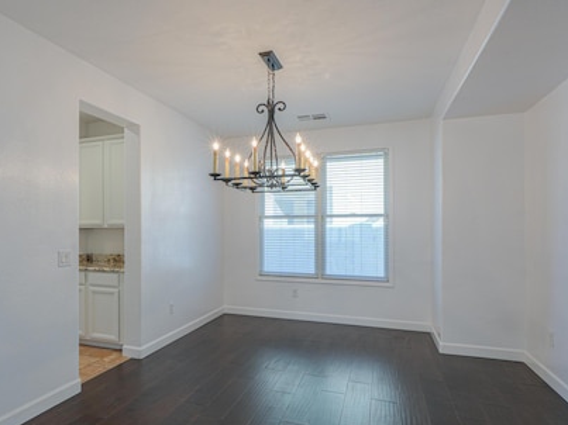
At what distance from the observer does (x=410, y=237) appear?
5.45 meters

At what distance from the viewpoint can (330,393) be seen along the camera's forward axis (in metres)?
3.26

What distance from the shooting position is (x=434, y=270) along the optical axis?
512cm

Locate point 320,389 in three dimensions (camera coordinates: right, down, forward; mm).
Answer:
(282, 1498, 3327)

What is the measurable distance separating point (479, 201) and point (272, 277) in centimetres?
280

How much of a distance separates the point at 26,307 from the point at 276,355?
2553 millimetres

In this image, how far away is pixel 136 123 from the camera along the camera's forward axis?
3.77 m

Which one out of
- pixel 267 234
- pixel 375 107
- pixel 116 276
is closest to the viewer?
pixel 116 276

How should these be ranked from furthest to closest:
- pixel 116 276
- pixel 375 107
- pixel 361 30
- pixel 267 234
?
pixel 267 234
pixel 375 107
pixel 116 276
pixel 361 30

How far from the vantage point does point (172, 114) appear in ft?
14.8

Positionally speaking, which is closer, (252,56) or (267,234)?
(252,56)

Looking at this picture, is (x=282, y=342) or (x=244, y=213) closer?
(x=282, y=342)

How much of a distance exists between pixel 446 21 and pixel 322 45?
830 mm

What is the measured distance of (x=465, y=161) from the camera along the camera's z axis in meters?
4.48

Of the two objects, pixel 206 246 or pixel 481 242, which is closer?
pixel 481 242

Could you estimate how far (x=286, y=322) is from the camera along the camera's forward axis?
5513mm

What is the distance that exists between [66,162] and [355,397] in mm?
2987

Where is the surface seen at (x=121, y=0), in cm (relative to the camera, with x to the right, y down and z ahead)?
(-103, -133, 231)

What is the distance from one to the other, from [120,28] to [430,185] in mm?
4218

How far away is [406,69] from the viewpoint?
372 centimetres

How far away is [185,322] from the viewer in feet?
15.4

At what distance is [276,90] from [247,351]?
2.80 meters

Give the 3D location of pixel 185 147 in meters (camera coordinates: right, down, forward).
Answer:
(-1.28, -0.84, 4.80)
